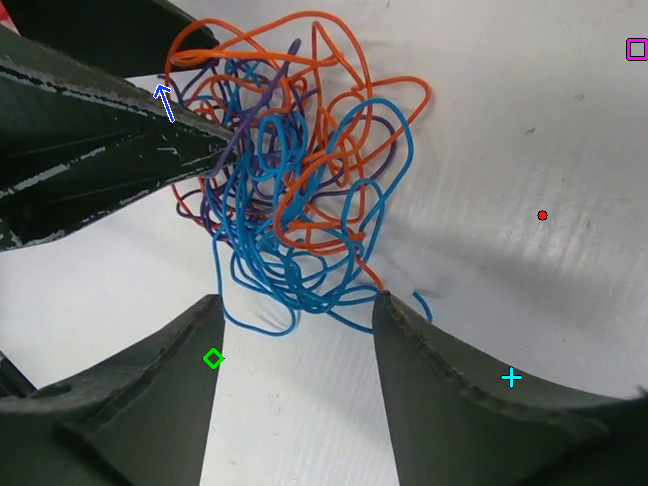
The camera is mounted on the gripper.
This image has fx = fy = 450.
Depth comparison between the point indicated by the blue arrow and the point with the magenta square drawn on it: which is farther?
the point indicated by the blue arrow
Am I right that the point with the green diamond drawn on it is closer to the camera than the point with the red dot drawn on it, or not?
yes
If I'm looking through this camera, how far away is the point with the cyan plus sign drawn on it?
about 8cm
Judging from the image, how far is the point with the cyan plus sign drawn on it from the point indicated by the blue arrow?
about 25cm
